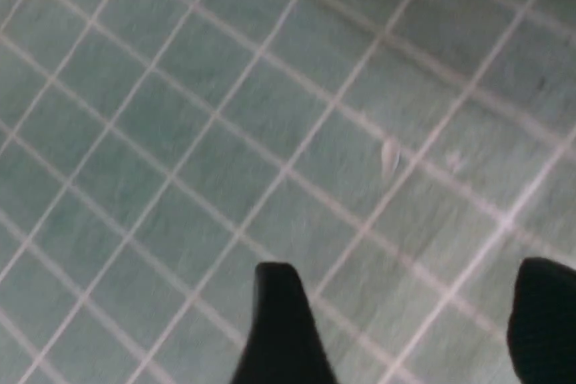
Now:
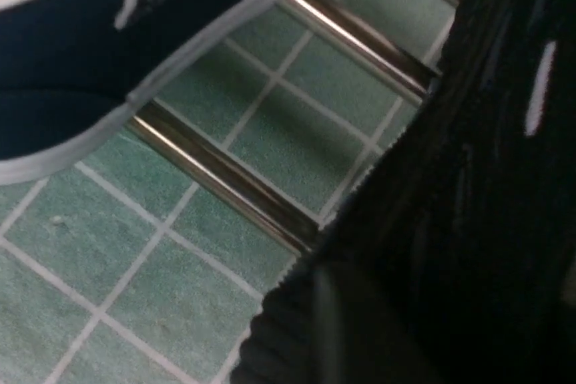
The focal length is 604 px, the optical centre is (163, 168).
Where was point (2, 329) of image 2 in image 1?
[345, 0]
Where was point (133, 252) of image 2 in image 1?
out of view
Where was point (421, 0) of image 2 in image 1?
out of view
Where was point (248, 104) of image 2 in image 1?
out of view
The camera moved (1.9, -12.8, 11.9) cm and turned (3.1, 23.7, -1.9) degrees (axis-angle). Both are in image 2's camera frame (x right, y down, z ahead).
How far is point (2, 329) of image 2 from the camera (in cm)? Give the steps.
Match in image 1: (345, 0)
Lens distortion: small
With the camera's turn undone = (345, 0) rotated by (-3.1, -23.7, 1.9) degrees = (94, 42)
Shift in y = 42 − 329 = -287 px
Pixels from centre = 42 − 168 = -126 px
Depth = (focal length × move down − pixels from centre × move ahead) ÷ shift = (604 × (-12.8) − (-126) × 11.9) ÷ (-287) = (-7731.2 − (-1499.4)) ÷ (-287) = -6231.8 ÷ (-287) = 21.7 cm
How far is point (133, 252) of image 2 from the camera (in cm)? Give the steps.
Match in image 1: out of view, so can't triangulate
Estimated depth ≈ 23.0 cm
